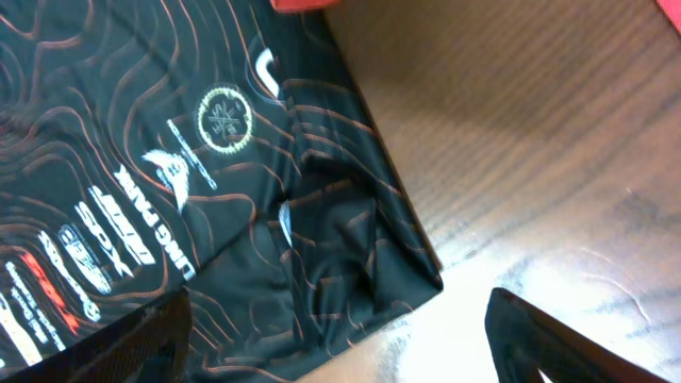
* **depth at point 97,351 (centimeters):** 6.1
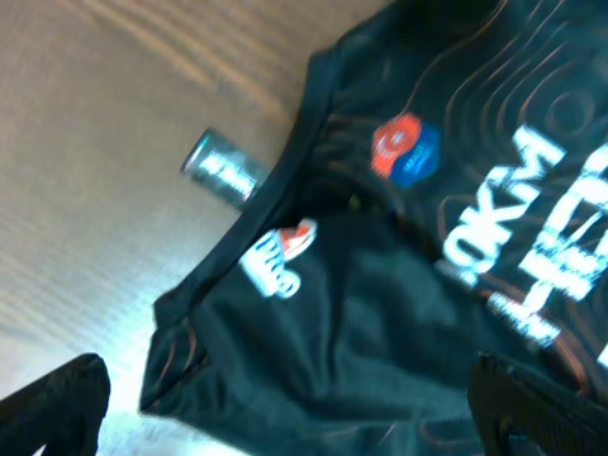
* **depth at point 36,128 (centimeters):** 23.7
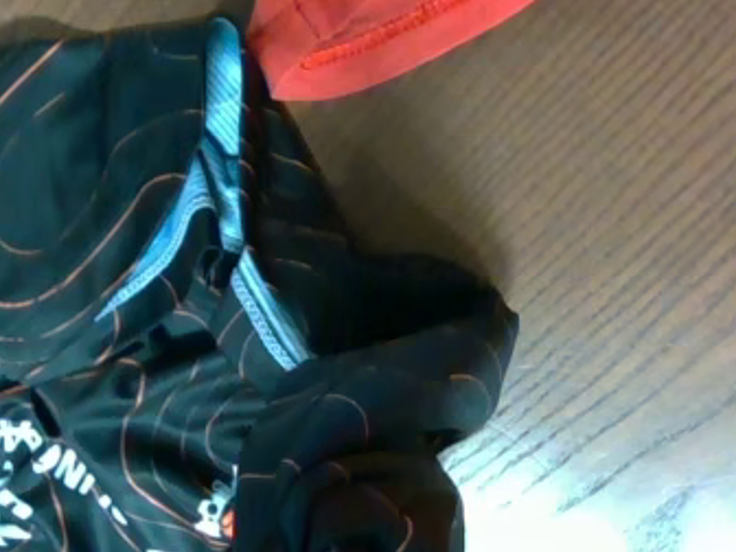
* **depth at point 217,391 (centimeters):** 25.0
